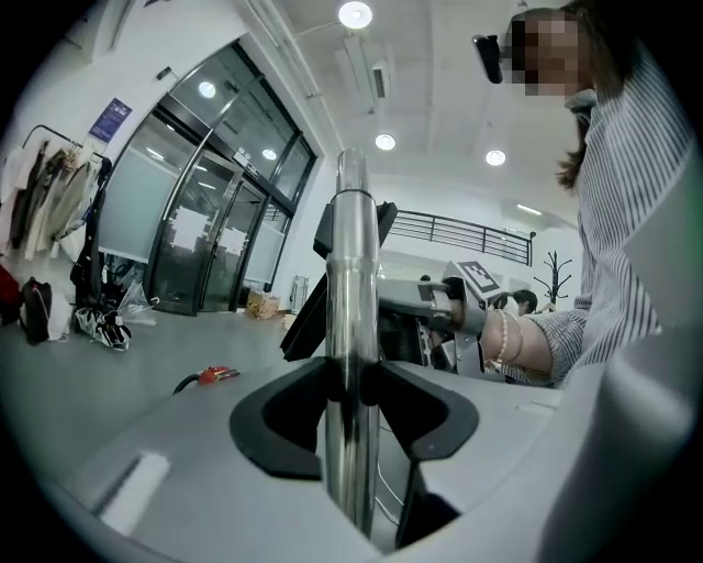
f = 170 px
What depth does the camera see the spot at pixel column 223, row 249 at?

250 centimetres

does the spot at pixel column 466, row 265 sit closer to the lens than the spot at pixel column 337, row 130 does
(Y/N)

Y

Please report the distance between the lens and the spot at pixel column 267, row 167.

300 centimetres

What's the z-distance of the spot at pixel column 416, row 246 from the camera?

422 centimetres

